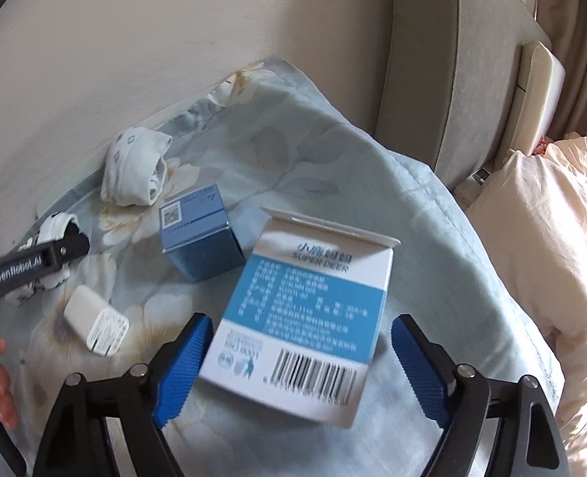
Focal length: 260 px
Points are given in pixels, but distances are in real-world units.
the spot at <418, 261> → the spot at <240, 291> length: 63 mm
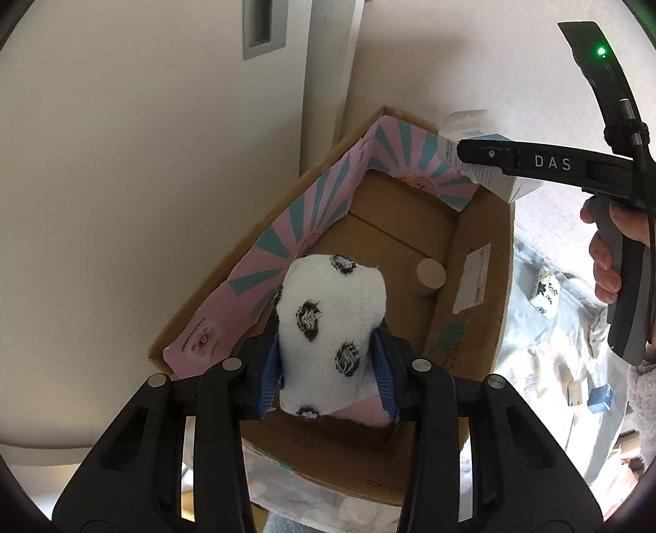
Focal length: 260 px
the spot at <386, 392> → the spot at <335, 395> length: 33 mm
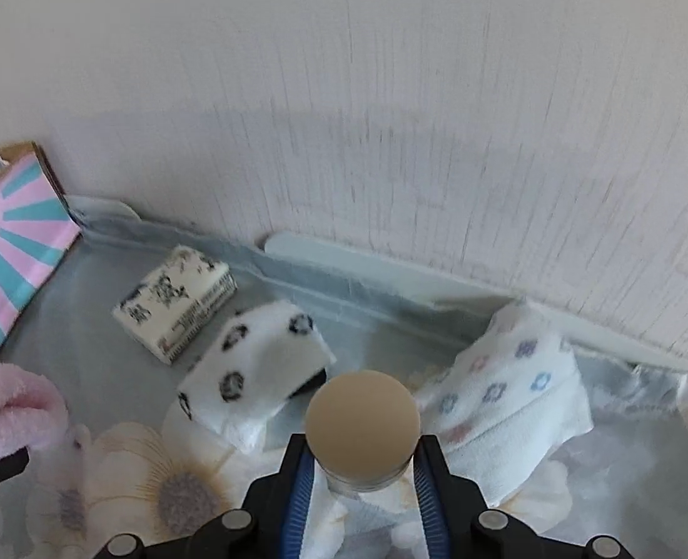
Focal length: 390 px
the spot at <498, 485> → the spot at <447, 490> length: 50 mm
